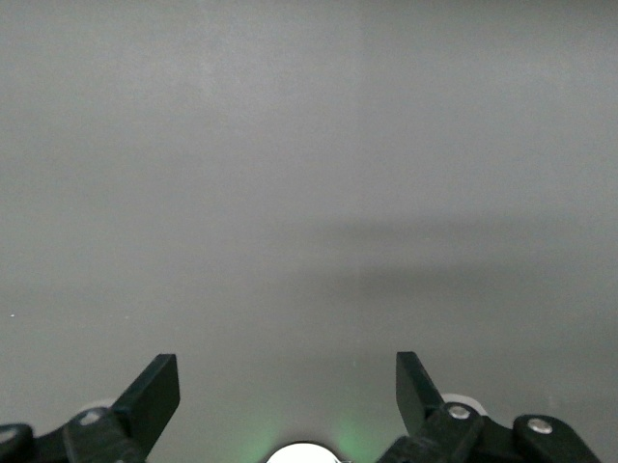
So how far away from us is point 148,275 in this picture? About 0.591 m.
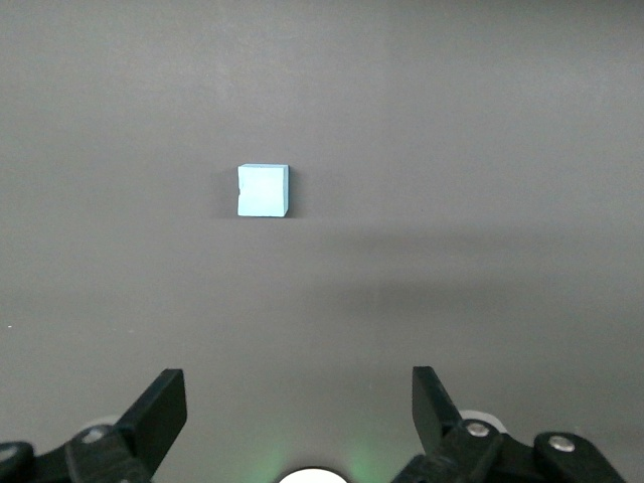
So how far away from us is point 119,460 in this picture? About 0.095 m.
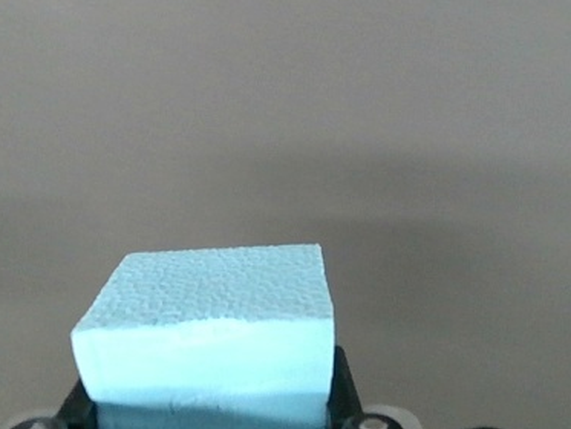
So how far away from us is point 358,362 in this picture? About 0.426 m.
